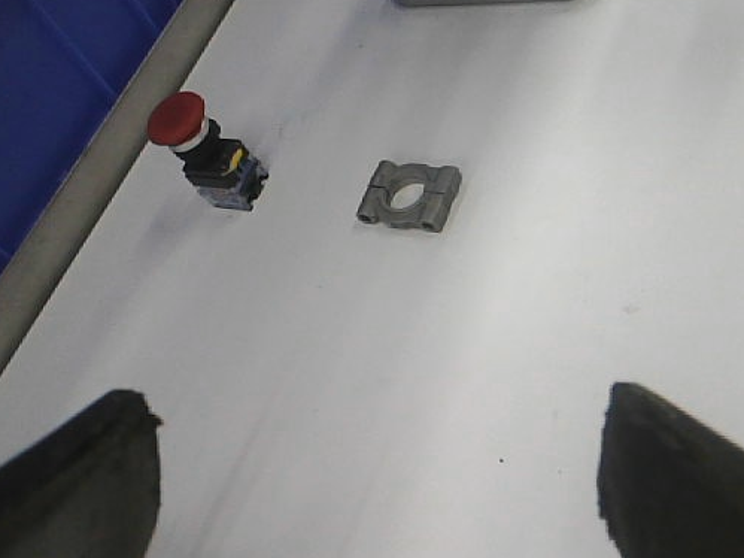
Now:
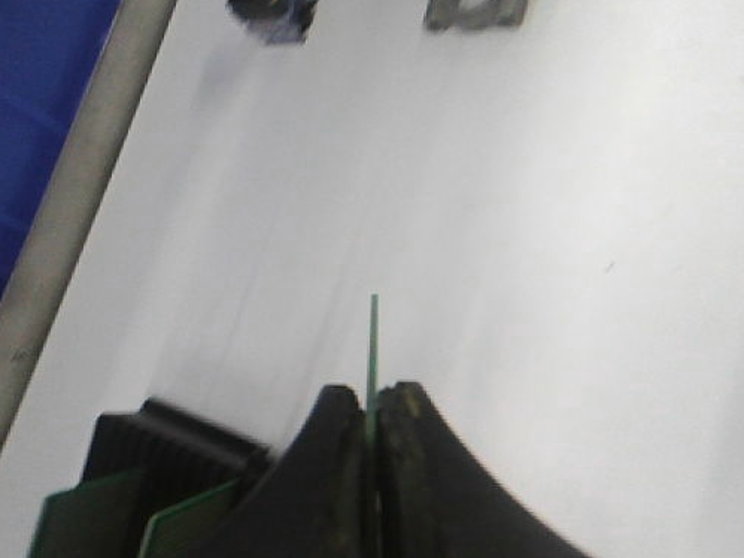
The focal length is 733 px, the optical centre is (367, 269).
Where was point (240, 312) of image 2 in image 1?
hidden
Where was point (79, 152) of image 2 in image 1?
[19, 278]
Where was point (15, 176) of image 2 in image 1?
out of view
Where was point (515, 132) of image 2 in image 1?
[422, 324]
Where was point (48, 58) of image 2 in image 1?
[7, 190]
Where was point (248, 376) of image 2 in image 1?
hidden
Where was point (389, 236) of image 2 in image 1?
[299, 403]
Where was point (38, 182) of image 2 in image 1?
out of view
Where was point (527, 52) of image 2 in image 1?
[440, 256]
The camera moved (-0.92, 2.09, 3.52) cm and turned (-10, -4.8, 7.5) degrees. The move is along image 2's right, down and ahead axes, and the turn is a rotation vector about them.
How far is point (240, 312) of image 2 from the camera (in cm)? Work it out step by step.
In image 1: hidden, so can't triangulate
Depth: about 40.0 cm
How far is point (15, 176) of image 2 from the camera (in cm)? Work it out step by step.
In image 1: out of view, so can't triangulate
Depth: about 44.8 cm
